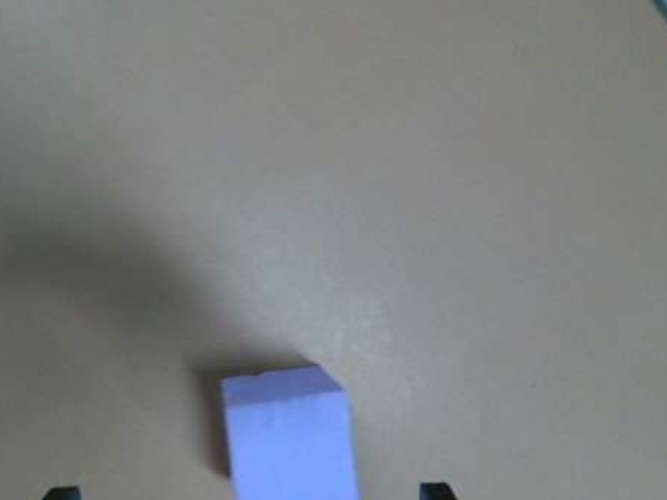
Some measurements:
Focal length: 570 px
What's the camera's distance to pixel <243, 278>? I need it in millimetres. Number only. 315
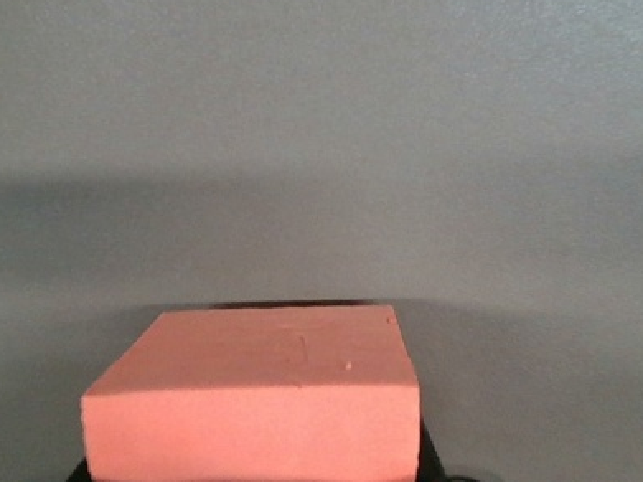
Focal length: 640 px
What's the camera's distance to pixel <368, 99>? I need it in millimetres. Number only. 176
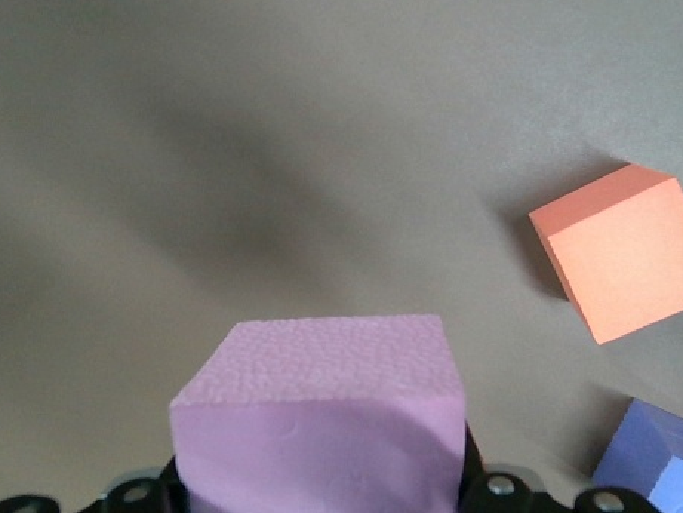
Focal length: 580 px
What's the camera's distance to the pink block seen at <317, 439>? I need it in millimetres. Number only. 111
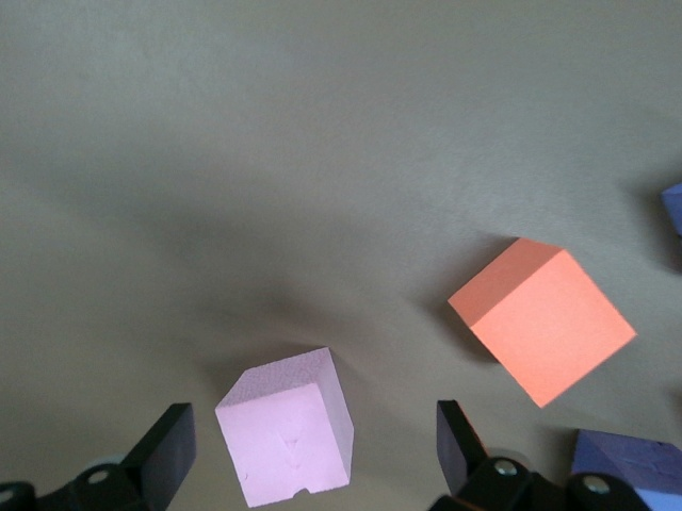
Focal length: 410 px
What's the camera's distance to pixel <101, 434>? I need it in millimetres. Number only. 291
